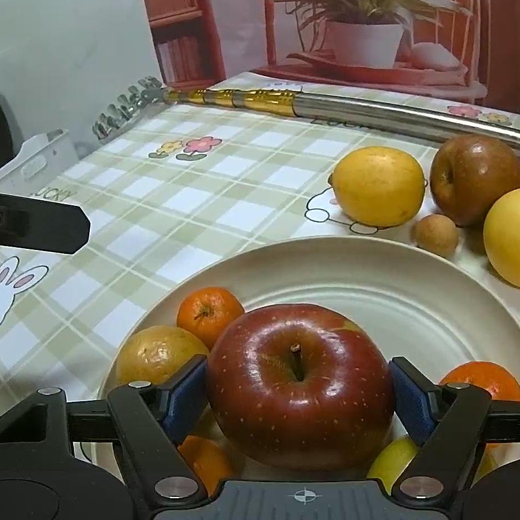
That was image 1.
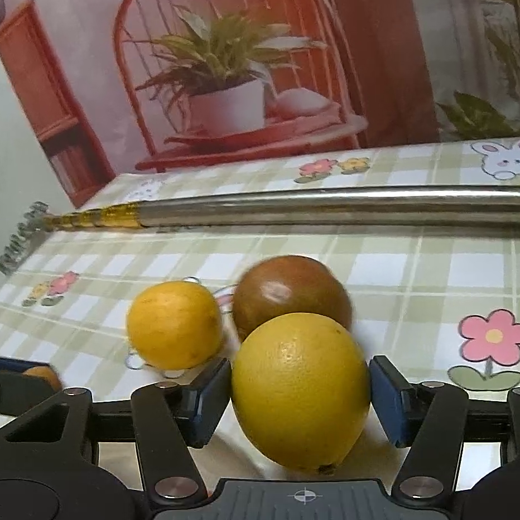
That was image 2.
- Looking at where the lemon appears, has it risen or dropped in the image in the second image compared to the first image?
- dropped
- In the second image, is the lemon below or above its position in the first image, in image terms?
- below
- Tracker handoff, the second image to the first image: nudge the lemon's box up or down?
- up
